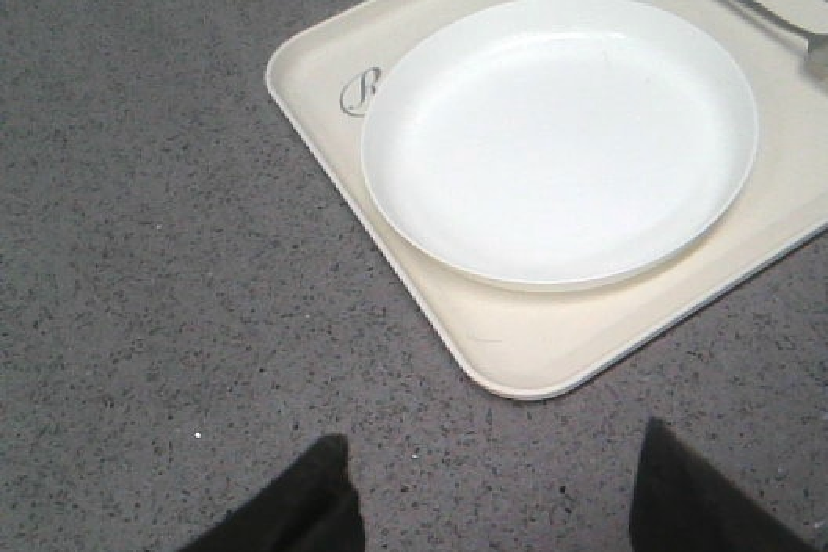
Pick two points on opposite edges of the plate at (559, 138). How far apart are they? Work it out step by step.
Actual size: about 18.2 cm
Opposite edges: (363, 142), (756, 142)
Size in the image = 756 - 363 = 393 px
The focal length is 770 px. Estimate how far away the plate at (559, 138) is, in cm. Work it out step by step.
Depth = focal length * actual size / size in the image = 770 * 18.2 / 393 = 35.7 cm
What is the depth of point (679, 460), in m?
0.11
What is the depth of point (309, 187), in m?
0.38
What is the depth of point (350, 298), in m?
0.34
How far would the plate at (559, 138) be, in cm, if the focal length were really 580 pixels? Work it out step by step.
Depth = focal length * actual size / size in the image = 580 * 18.2 / 393 = 26.9 cm
